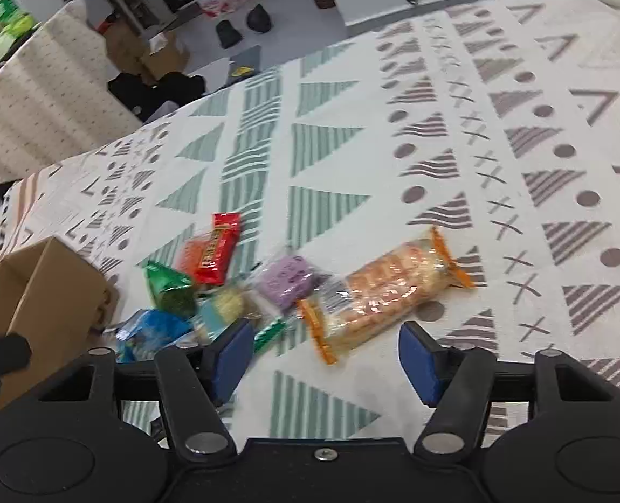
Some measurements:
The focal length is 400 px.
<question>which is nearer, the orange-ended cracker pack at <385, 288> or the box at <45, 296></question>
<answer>orange-ended cracker pack</answer>
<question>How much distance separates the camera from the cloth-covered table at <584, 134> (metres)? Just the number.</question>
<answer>0.241</answer>
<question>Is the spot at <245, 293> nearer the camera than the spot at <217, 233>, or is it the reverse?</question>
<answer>spot at <245, 293></answer>
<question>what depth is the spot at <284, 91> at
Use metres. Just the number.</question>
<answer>0.458</answer>
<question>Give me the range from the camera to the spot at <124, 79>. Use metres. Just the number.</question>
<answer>1.416</answer>
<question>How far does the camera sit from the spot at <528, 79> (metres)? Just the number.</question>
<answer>0.290</answer>
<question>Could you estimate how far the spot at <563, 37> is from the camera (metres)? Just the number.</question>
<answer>0.289</answer>
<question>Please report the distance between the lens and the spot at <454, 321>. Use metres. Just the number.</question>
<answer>0.230</answer>
